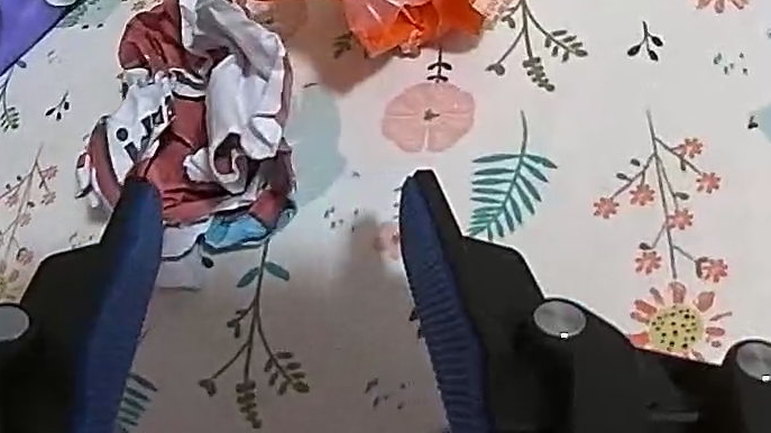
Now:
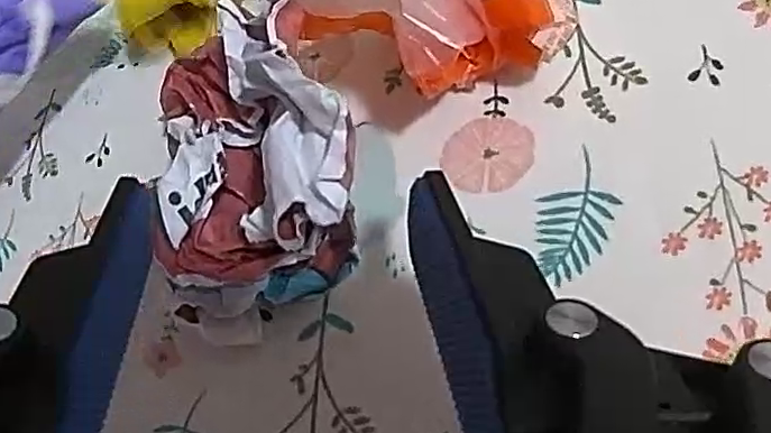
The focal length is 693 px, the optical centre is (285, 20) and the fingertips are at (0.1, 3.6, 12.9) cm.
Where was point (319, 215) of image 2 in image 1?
[254, 150]
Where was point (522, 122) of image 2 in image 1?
[463, 88]
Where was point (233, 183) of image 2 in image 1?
[181, 130]
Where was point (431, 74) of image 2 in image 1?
[372, 30]
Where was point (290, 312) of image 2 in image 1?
[230, 258]
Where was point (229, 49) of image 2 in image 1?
[183, 0]
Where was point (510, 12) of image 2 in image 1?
out of view
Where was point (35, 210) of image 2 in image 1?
out of view
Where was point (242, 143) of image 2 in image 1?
[193, 93]
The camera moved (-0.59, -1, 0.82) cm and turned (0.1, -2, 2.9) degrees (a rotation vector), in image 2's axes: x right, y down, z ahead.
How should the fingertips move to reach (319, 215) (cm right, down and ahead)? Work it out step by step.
Match in image 1: (254, 150)
Lens distortion: small
Without the rotation = (254, 150) rotated by (-0.1, 2, -2.9) degrees = (285, 152)
Parallax in y = 152 - 215 = -63 px
Pixels from centre = 152 - 20 = 132 px
Depth = (focal length · move down - pixels from centre · move ahead) / parallax = (693 · (-1) - 132 · 0.82) / (-63) = (-693 - 108.24) / (-63) = -801.24 / (-63) = 12.7 cm
Right of the camera = (x - centre x) · depth / focal length = (319 - 285) · 12.7 / 693 = 0.6 cm
Down from the camera = (y - centre y) · depth / focal length = (215 - 20) · 12.7 / 693 = 3.6 cm
Offset = (right, down, depth) - fingertips = (0.6, 3.6, 12.7) - (0.1, 3.6, 12.9) = (0.5, 0.0, -0.2) cm
Is that point where the fingertips would close? yes
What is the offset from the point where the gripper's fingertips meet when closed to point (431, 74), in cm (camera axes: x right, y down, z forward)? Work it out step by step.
Match in image 1: (372, 30)
Lens distortion: small
Without the rotation = (372, 30) rotated by (-0.1, 2, -2.9) degrees = (397, 26)
Parallax in y = 26 - 74 = -48 px
Pixels from centre = 26 - 20 = 6 px
Depth = (focal length · move down - pixels from centre · move ahead) / parallax = (693 · (-1) - 6 · 0.82) / (-48) = (-693 - 4.92) / (-48) = -697.92 / (-48) = 14.5 cm
Right of the camera = (x - centre x) · depth / focal length = (431 - 285) · 14.5 / 693 = 3.1 cm
Down from the camera = (y - centre y) · depth / focal length = (74 - 20) · 14.5 / 693 = 1.1 cm
Offset = (right, down, depth) - fingertips = (3.1, 1.1, 14.5) - (0.1, 3.6, 12.9) = (3.0, -2.5, 1.6) cm
Is that point where the fingertips would close? no
